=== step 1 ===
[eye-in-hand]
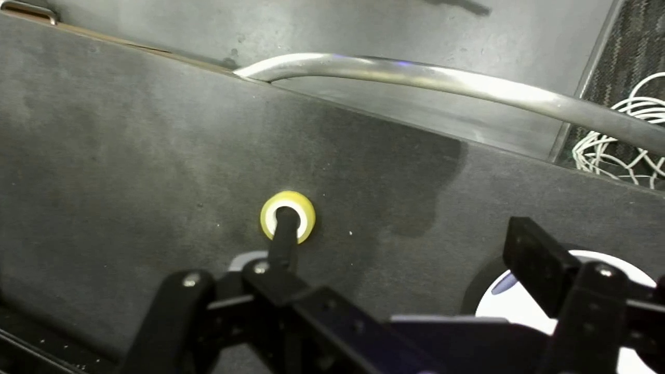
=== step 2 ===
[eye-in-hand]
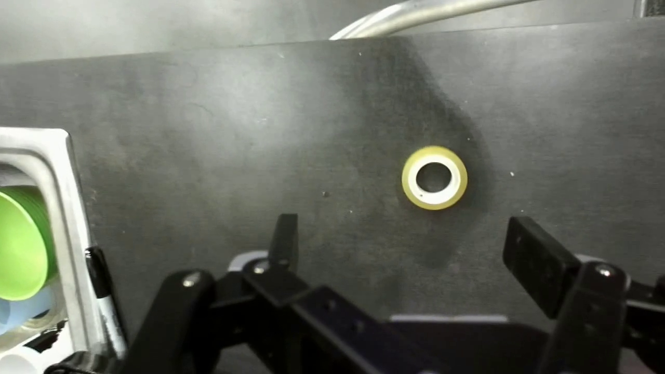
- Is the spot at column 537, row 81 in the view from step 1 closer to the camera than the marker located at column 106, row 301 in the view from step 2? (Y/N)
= N
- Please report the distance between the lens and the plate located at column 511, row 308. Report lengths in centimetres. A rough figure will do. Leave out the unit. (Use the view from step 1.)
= 31
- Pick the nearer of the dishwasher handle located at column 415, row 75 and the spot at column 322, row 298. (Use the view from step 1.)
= spot at column 322, row 298
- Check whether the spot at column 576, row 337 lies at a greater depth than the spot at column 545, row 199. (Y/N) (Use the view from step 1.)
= N
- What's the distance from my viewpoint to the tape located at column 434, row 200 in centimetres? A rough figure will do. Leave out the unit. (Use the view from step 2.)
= 28
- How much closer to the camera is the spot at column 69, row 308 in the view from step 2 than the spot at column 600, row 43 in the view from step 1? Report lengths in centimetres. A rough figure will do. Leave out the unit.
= 63
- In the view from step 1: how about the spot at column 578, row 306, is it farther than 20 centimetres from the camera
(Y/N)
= N
